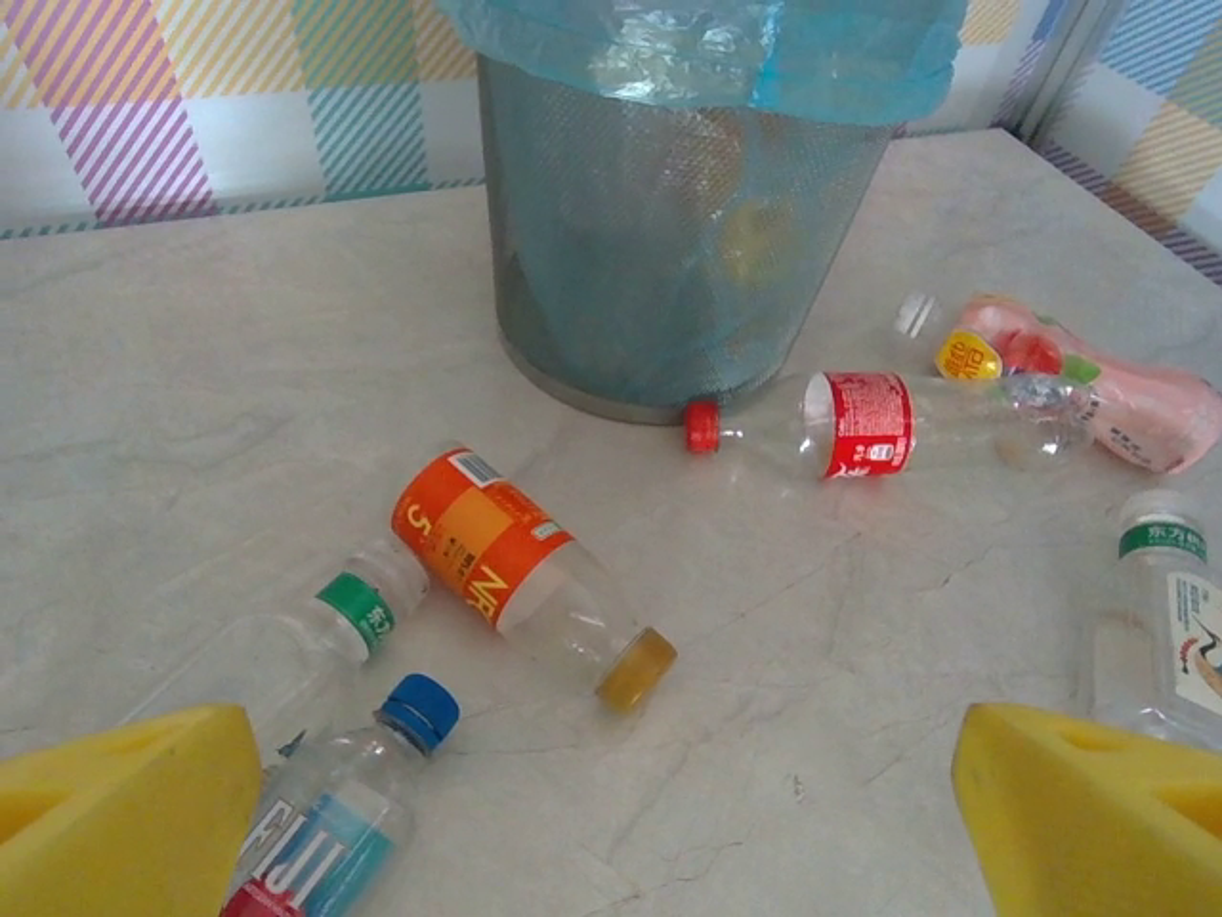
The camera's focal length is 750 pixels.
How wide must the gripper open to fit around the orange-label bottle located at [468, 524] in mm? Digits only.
73
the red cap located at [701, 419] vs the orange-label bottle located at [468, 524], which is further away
red cap
